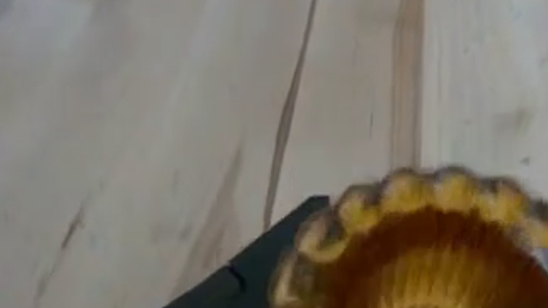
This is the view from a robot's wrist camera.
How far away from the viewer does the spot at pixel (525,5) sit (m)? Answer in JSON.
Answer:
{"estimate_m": 0.210}
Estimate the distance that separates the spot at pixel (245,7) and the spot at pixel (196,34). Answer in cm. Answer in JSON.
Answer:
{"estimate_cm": 2.3}
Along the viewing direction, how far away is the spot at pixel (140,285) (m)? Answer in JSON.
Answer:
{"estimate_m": 0.156}
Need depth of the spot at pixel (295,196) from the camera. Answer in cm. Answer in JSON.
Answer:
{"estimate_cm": 16.8}
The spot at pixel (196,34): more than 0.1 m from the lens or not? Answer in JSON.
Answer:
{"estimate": true}
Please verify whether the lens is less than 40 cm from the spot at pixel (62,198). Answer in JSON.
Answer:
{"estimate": true}
